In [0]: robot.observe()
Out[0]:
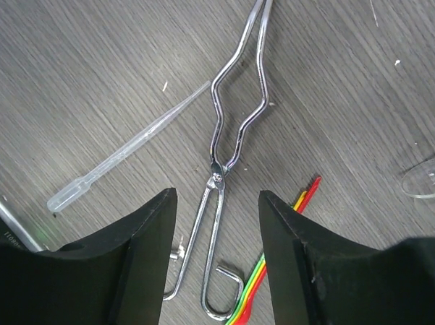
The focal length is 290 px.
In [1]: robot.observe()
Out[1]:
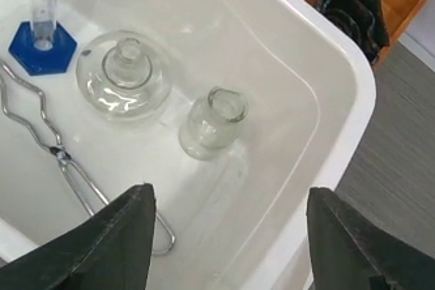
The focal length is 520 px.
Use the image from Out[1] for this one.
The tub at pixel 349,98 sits 20.3 cm from the gripper's fingertips.
